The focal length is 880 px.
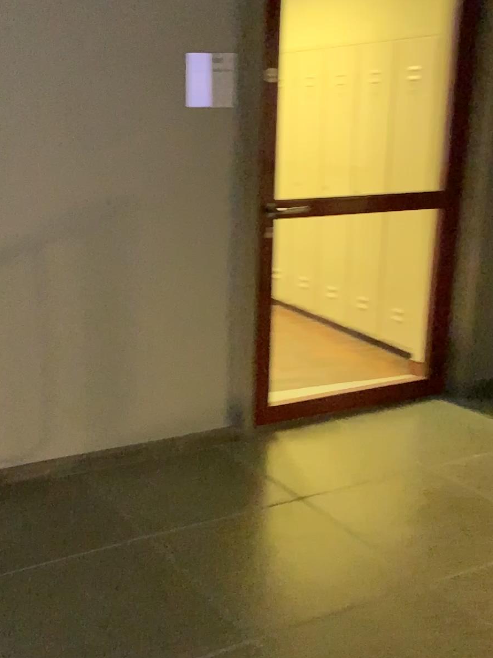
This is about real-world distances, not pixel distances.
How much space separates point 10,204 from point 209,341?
1104mm

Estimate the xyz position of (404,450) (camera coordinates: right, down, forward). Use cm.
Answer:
(72, 55, 403)

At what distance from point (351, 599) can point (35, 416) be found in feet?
5.05

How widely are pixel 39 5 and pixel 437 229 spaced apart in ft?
7.73

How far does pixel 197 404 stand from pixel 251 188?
39.4 inches

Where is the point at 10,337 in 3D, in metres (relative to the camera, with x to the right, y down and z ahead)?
(-0.94, 0.03, 3.47)

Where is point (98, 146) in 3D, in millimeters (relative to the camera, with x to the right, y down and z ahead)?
(-588, -720, 3476)

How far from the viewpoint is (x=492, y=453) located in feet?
13.1

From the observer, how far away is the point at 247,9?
3.66 meters

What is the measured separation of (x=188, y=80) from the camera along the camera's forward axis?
3.61 meters

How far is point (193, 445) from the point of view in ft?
13.1

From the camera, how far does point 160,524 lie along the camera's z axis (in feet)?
10.7

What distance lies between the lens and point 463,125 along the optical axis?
14.7 ft

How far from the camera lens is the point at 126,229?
3.62 meters

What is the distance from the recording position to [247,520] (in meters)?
3.32

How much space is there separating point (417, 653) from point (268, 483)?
1.25 m

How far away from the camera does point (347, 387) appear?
4.68m
